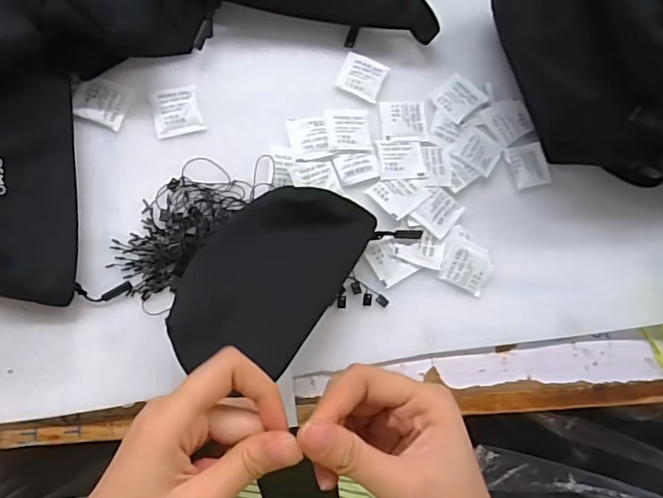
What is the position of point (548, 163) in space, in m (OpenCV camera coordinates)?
(0.195, -0.077, 0.481)

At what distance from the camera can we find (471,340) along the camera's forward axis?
16.96 inches

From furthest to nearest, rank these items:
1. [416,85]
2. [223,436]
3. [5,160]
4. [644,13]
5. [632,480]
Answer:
[632,480], [416,85], [644,13], [5,160], [223,436]

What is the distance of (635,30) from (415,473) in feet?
1.157

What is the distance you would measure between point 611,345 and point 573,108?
207 mm

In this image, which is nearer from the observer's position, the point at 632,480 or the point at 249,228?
the point at 249,228

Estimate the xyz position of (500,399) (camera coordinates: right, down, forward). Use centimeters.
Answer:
(14.1, 12.7, 43.0)

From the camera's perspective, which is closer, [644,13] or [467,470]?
[467,470]

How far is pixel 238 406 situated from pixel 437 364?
23.6 cm

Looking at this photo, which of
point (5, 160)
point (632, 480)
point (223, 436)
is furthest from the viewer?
point (632, 480)

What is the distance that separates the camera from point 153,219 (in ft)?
1.284

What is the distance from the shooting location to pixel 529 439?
2.203 ft

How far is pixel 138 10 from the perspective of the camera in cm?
38.1

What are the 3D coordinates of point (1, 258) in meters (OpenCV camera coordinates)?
(-0.233, 0.007, 0.332)

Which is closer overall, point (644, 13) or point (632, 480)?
point (644, 13)

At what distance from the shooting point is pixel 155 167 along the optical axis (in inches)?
15.90

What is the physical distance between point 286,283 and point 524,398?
0.234 m

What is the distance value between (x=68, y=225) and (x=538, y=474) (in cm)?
58.0

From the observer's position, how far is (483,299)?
43.8 cm

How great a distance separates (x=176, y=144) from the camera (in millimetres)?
414

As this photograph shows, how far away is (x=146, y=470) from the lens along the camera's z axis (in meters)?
0.200

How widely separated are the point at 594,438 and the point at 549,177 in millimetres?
326

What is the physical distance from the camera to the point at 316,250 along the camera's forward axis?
373mm
